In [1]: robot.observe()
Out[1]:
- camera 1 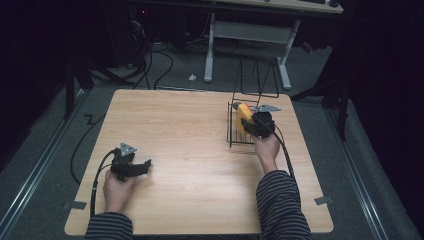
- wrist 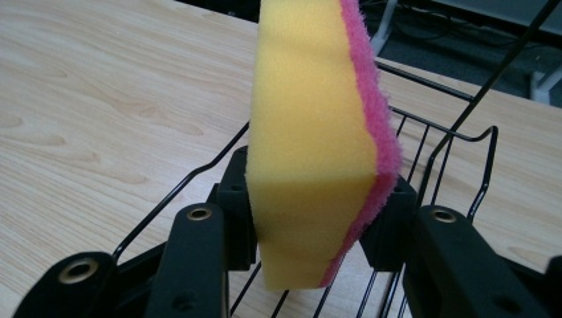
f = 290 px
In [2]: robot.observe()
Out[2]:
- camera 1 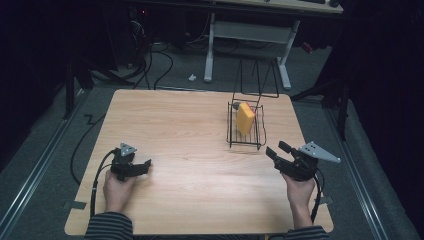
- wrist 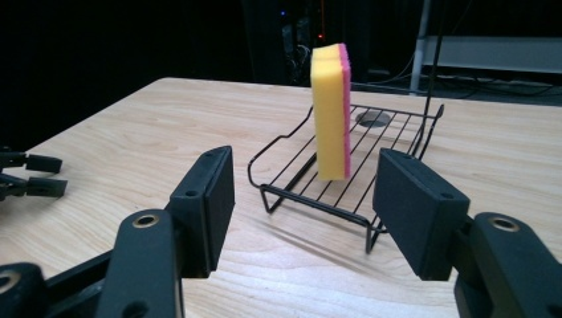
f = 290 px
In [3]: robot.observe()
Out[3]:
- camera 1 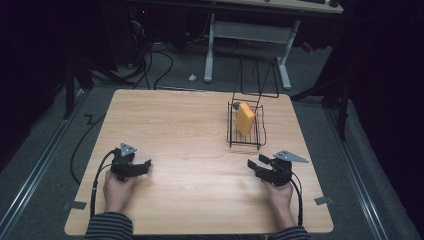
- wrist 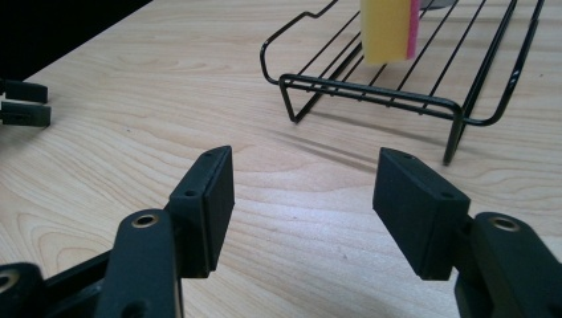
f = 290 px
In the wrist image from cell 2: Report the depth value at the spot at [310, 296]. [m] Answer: 0.228 m
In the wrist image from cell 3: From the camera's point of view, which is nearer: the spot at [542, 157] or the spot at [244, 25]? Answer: The spot at [542, 157]
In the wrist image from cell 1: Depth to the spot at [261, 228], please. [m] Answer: 0.072 m
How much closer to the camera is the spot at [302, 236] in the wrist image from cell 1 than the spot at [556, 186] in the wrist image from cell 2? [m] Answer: 0.202 m
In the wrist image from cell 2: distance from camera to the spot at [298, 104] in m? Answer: 0.496 m
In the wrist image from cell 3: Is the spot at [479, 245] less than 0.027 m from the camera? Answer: Nope
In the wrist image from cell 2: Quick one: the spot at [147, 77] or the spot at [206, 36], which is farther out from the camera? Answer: The spot at [206, 36]
